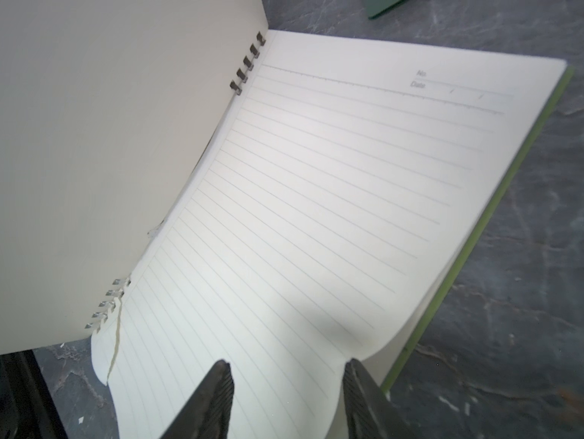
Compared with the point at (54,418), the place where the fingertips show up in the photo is higher.
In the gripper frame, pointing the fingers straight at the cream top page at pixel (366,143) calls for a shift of 4.1 cm to the right and 6.4 cm up.
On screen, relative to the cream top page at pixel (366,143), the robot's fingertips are lower.
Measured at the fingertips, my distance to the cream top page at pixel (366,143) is 11.0 cm.
